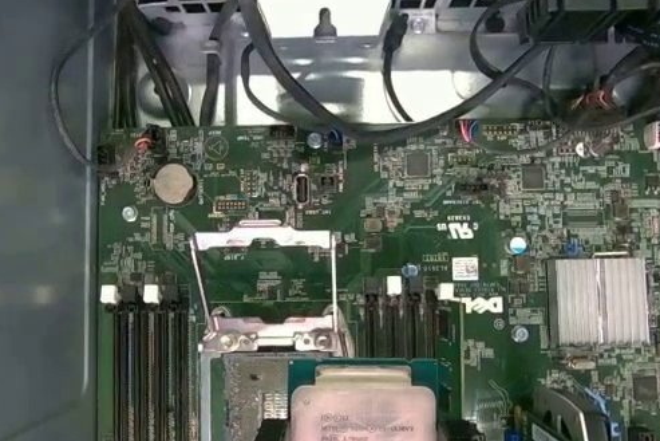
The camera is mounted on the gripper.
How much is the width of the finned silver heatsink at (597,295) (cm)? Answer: 4.7
